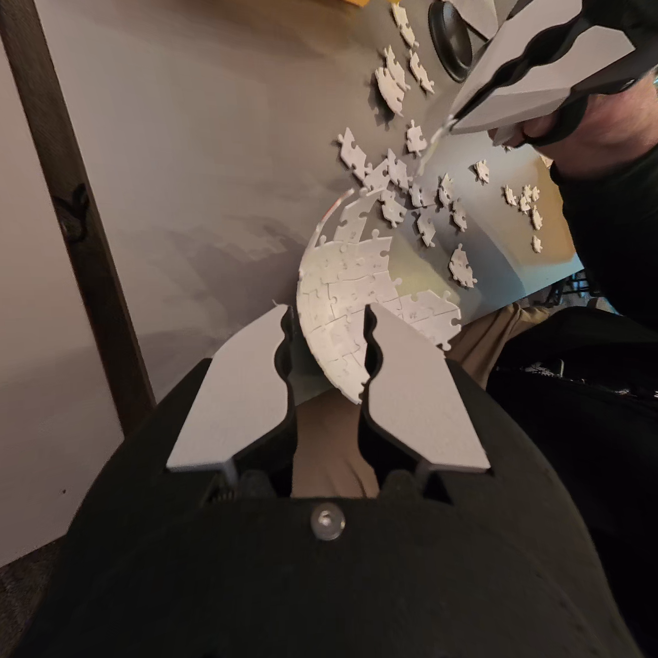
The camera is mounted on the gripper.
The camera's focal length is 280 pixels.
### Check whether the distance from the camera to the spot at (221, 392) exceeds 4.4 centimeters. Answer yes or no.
yes

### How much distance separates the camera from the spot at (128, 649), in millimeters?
The depth is 36 millimeters.

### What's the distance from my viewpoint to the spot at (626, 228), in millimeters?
It's roughly 299 millimeters from the lens.

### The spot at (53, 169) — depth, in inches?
5.1 inches from the camera.

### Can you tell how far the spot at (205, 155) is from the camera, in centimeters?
16.2 centimeters.

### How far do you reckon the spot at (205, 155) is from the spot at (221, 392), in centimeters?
They're about 15.2 centimeters apart.

